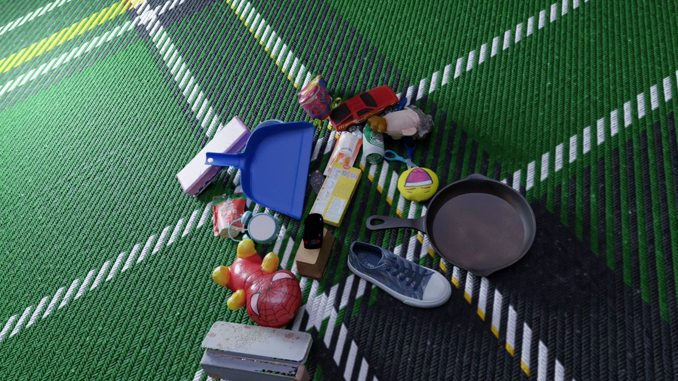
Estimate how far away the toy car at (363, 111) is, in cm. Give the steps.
Edges: (331, 125), (394, 92)
True size ≈ 19.1 cm
Size in the image = √((394 - 331)² + (125 - 92)²) = 71 px
Focal length ≈ 490 px
Distance from the camera = focal length × true size / size in the image = 490 × 19.1 / 71 = 131.8 cm
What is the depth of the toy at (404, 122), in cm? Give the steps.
Edges: (367, 123), (432, 121)
True size ≈ 16.3 cm
Size in the image = √((432 - 367)² + (123 - 121)²) = 65 px
Distance from the camera = focal length × true size / size in the image = 490 × 16.3 / 65 = 122.9 cm
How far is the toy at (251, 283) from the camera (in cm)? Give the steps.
Edges: (219, 266), (285, 326)
True size ≈ 19.1 cm
Size in the image = √((285 - 219)² + (326 - 266)²) = 89 px
Distance from the camera = focal length × true size / size in the image = 490 × 19.1 / 89 = 105.2 cm
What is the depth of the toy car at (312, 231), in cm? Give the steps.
Edges: (315, 213), (311, 249)
True size ≈ 7.9 cm
Size in the image = √((315 - 311)² + (249 - 213)²) = 36 px
Distance from the camera = focal length × true size / size in the image = 490 × 7.9 / 36 = 107.5 cm
